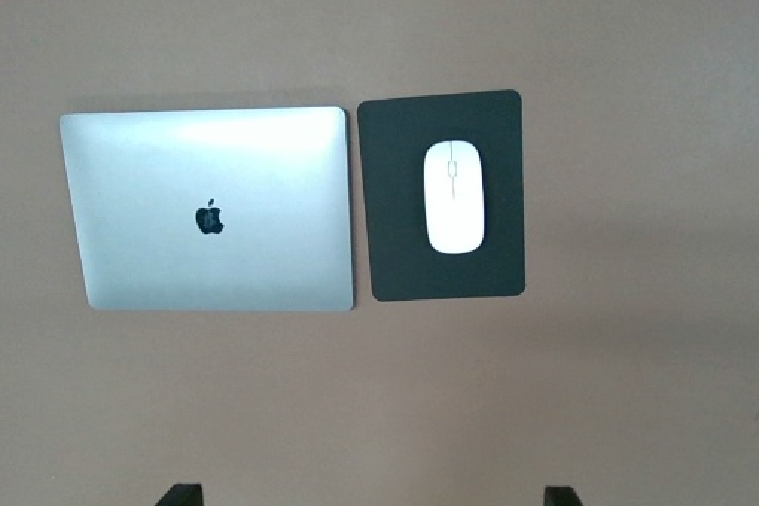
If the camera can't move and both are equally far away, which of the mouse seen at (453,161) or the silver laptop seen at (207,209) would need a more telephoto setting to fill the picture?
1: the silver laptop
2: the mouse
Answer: 2
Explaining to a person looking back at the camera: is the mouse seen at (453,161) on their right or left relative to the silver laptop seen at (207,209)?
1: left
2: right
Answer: 1
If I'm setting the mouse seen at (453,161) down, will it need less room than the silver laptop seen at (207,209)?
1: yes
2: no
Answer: 1
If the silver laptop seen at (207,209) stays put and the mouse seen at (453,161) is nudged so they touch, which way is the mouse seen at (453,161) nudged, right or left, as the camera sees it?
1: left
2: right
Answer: 1
